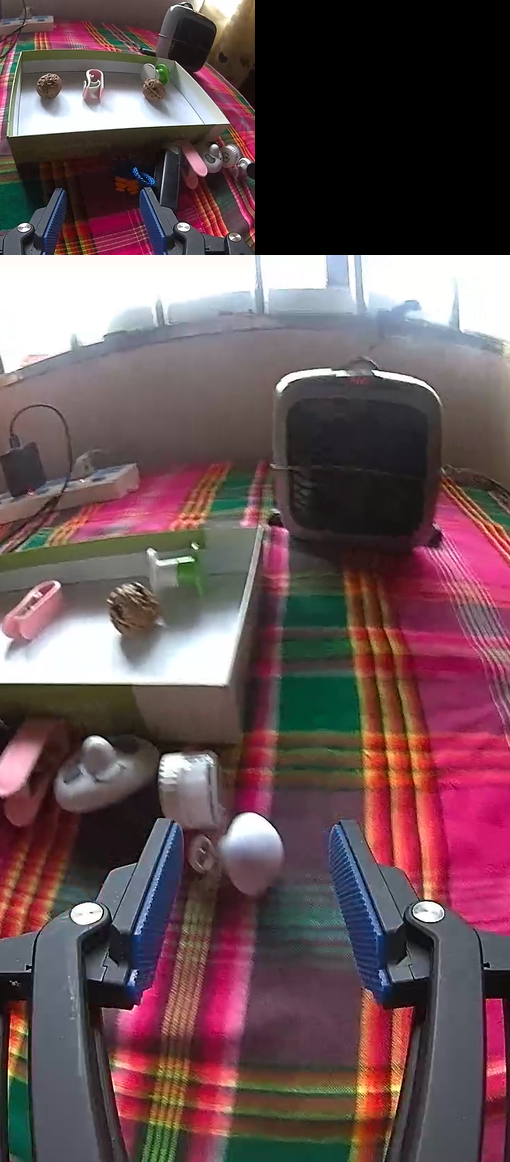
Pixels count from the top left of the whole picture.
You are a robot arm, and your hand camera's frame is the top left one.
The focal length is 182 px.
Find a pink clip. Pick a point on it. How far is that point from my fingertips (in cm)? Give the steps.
Where the fingertips would meet: pixel (102, 193), depth ≈ 13.1 cm
Pink clip: pixel (92, 85), depth ≈ 20.7 cm
Forward = object depth - fingertip depth = 20.7 - 13.1 = 7.6 cm
Right of the fingertips ≈ -1.2 cm
Down from the fingertips ≈ -10.7 cm
Straight-line distance = √(forward² + right² + down²) = √(7.6² + (-1.2)² + (-10.7)²) = 13.2 cm
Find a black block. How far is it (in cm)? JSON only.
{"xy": [171, 179], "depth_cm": 13.1}
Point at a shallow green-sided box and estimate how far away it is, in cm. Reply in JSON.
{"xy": [112, 143], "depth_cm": 14.7}
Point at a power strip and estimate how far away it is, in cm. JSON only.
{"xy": [9, 26], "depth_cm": 29.6}
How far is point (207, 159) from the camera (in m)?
0.162
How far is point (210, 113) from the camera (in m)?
0.213
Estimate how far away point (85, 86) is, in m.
0.196
